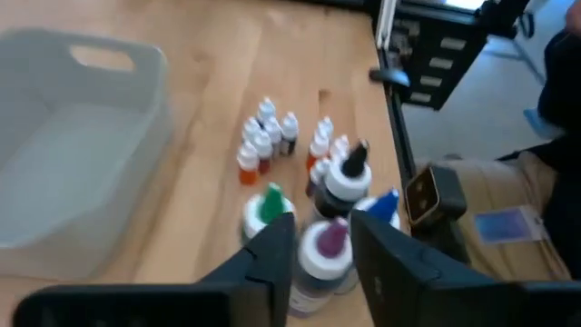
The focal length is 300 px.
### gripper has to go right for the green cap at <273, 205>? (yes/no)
no

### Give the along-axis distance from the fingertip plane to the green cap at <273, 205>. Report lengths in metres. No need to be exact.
0.03 metres

